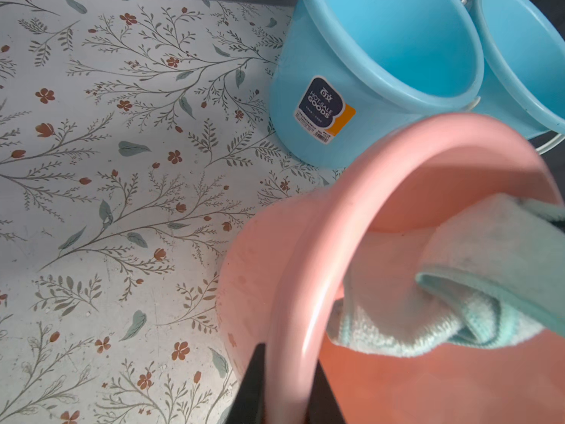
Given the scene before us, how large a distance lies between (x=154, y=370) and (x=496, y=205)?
0.294m

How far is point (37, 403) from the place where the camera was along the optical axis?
0.688ft

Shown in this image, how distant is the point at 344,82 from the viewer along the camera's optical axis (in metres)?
0.228

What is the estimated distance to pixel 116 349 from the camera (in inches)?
9.35

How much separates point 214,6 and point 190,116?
0.196m

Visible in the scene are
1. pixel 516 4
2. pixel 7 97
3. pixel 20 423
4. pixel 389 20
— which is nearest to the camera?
pixel 20 423

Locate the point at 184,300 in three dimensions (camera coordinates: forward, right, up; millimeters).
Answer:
(269, -103, -86)

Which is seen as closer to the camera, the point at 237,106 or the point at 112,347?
the point at 112,347

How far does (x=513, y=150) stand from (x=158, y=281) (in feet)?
0.955

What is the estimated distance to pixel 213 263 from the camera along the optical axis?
0.289 m

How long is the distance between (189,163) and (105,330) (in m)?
0.183

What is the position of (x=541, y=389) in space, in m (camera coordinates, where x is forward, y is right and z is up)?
(0.157, 0.159, -0.101)

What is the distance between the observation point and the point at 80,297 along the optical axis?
0.239 m

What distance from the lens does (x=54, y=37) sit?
29.6 cm

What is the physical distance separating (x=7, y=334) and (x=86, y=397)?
83 mm

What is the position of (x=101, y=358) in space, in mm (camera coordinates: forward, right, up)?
(232, -164, -124)

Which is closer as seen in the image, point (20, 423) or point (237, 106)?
point (20, 423)

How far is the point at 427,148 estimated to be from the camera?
0.086 meters

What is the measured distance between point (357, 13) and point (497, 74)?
0.174 metres

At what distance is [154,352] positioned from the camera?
0.247 metres

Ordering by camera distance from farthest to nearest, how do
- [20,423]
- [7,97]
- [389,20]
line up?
[389,20] > [7,97] > [20,423]

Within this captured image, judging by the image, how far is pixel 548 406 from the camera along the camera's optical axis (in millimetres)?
154
